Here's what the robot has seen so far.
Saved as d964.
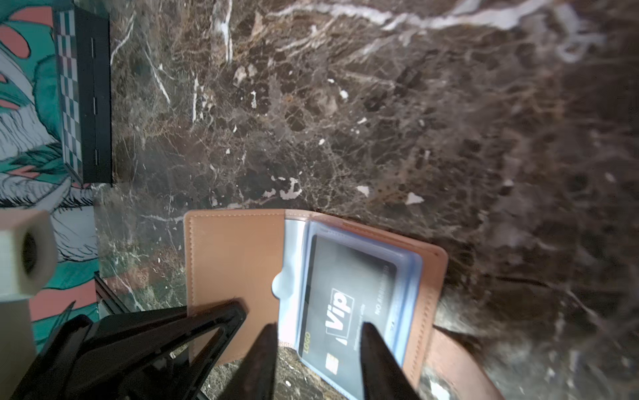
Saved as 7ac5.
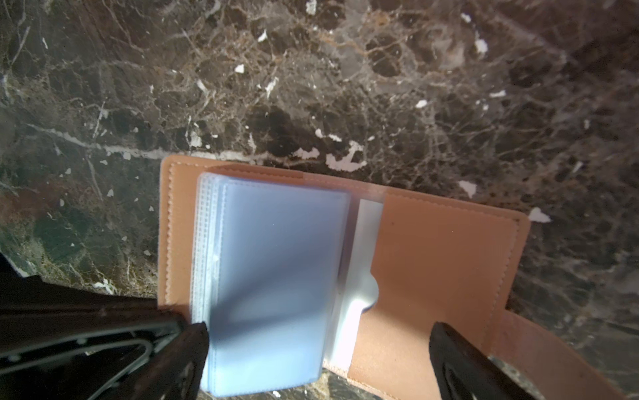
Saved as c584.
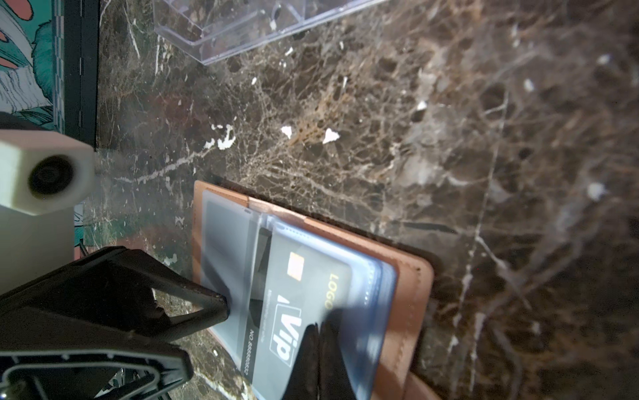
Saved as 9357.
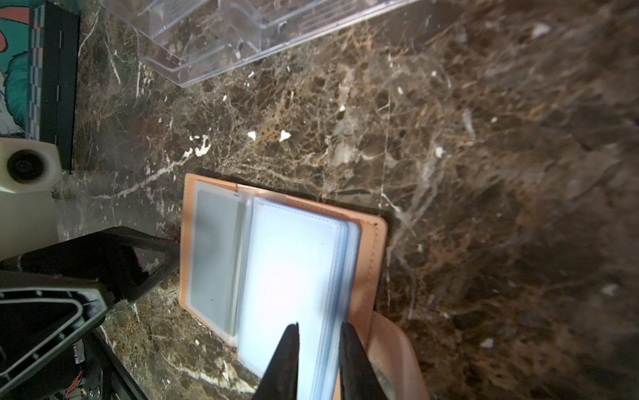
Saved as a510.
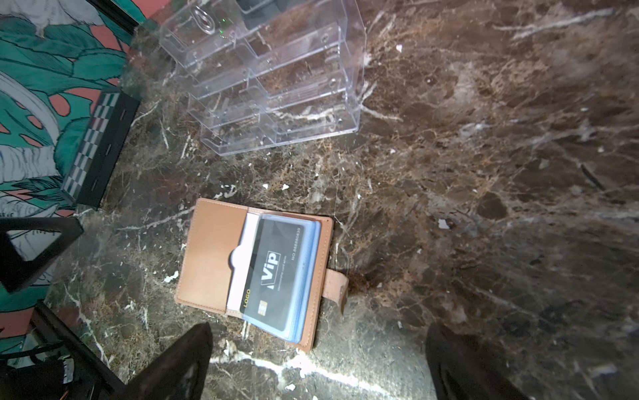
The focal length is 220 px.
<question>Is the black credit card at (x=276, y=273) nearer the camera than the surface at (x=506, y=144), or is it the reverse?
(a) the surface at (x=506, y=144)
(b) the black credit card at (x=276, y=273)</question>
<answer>a</answer>
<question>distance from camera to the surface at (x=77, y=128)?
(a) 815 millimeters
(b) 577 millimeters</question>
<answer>b</answer>
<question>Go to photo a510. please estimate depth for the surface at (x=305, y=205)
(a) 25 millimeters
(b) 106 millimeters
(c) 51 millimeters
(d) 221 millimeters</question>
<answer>d</answer>
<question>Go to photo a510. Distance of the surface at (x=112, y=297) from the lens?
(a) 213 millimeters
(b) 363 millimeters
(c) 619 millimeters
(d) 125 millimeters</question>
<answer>b</answer>
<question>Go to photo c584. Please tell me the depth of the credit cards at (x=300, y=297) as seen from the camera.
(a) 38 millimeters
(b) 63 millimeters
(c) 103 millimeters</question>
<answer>c</answer>
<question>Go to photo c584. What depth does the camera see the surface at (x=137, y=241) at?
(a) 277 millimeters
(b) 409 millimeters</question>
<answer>a</answer>
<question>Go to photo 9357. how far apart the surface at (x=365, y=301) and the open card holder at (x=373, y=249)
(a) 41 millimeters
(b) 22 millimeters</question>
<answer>b</answer>
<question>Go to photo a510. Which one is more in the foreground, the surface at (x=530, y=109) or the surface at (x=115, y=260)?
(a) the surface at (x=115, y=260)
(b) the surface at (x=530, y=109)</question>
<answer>b</answer>
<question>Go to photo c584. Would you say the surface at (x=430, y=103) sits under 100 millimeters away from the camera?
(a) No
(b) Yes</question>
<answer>b</answer>
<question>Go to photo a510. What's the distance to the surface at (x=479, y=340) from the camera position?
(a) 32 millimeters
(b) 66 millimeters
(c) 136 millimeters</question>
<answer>c</answer>
